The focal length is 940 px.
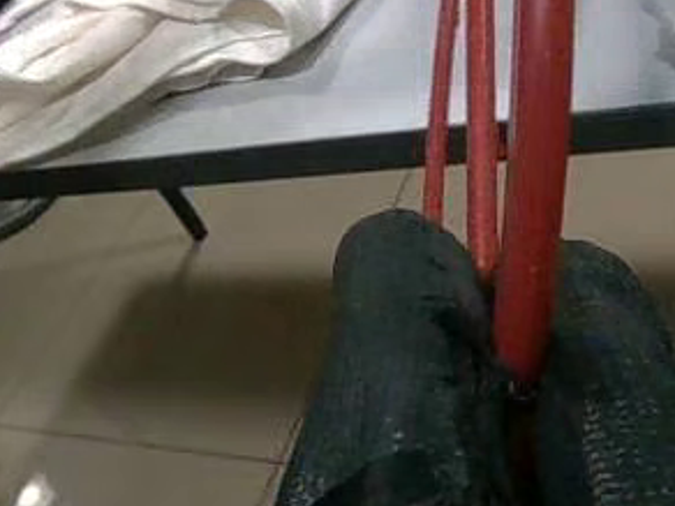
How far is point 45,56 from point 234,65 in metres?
0.094

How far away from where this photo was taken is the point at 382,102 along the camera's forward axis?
0.952 feet

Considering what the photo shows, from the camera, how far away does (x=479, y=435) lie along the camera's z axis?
0.061 m

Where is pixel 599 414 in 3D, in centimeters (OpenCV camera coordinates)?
(1.8, 1.1, 6.3)

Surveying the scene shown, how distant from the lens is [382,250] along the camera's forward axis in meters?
0.080

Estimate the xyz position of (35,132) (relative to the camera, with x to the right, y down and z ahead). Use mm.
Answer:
(-113, -46, 362)

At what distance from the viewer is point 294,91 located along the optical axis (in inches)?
12.47

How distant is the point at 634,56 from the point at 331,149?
0.322 feet

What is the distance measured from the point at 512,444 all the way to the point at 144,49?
12.21 inches

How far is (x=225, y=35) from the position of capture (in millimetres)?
338

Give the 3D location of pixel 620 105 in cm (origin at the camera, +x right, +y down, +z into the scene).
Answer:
(7.2, -3.8, 23.3)

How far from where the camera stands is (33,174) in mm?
371

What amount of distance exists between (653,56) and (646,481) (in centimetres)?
20.2

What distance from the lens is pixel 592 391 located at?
65 mm

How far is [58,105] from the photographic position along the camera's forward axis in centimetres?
36.3

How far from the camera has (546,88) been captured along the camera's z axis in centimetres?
6.6
